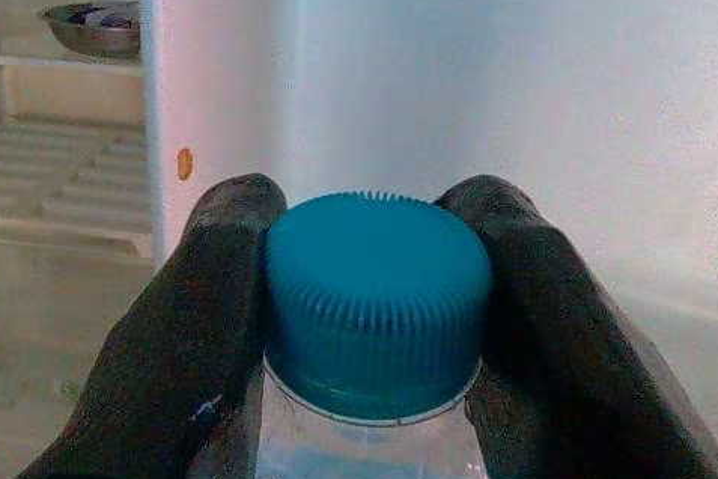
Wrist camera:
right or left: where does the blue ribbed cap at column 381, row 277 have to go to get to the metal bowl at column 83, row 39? left
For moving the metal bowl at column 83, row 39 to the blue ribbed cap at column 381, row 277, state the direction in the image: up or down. down
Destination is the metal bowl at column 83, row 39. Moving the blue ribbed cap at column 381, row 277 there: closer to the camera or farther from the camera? farther
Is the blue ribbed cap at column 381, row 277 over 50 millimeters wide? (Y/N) N.
